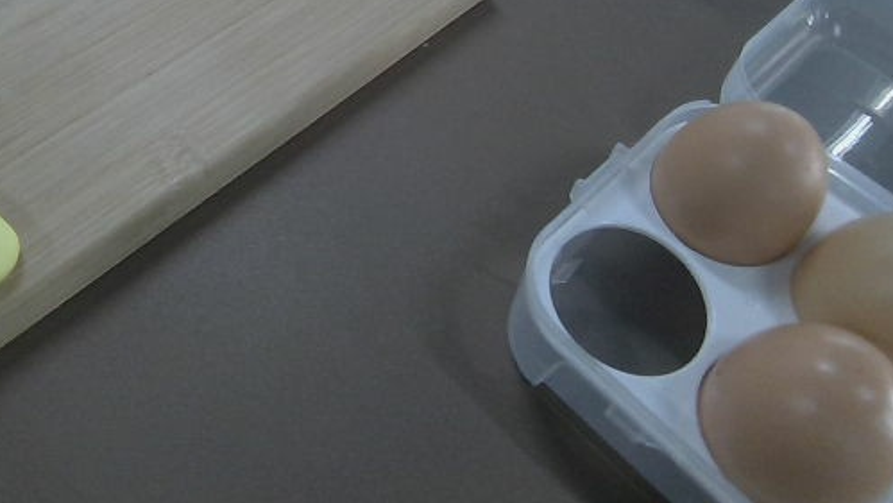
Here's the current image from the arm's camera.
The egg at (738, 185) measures 1.8 inches across.
